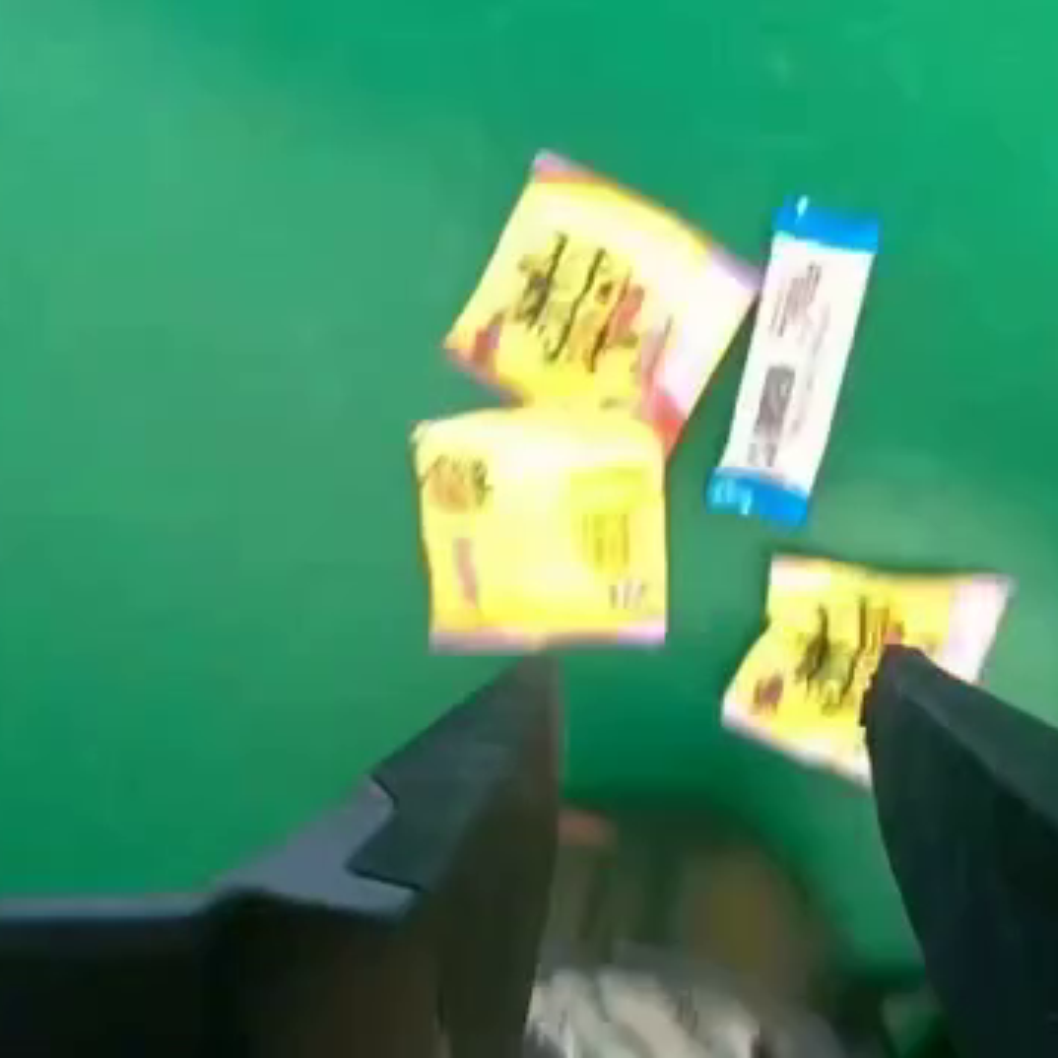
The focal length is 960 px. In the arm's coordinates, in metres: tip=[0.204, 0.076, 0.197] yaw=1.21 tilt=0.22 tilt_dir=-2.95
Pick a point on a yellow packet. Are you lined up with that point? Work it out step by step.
Yellow packet: at (536, 477)
Where the gripper would land: (739, 476)
Error right in the image ≈ -0.065 m
Error up in the image ≈ -0.001 m
Image right, in the arm's axes = (cos(yaw), sin(yaw)) = (cos(1.21), sin(1.21)) = (0.353, 0.936)
Image up, in the arm's axes = (-sin(yaw), cos(yaw)) = (-0.936, 0.353)
Move = error right × image right + error up × image up = -0.065 × (0.353, 0.936) + (-0.001) × (-0.936, 0.353) = (-0.022, -0.061) m
Target = tip + move = (0.204, 0.076) + (-0.022, -0.061) = (0.182, 0.015) m
Length of the move = √((-0.022)² + (-0.061)²) = 0.065 m
Lined up (within 0.02 m)? 0.065 ≥ 0.02, so no
